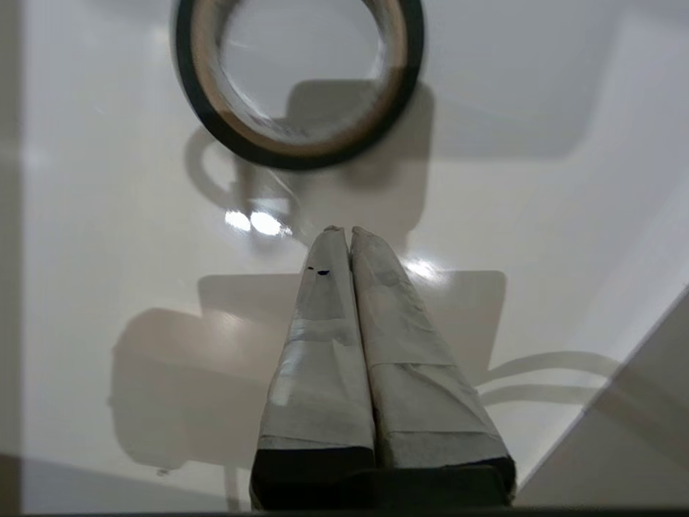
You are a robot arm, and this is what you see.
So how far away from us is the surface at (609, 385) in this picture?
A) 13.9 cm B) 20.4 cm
B
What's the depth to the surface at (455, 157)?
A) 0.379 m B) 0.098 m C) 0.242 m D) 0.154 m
D
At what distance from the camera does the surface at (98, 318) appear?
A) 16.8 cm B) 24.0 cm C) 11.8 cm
A
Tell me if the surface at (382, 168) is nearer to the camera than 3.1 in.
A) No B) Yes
A
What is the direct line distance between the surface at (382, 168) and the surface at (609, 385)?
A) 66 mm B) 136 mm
B
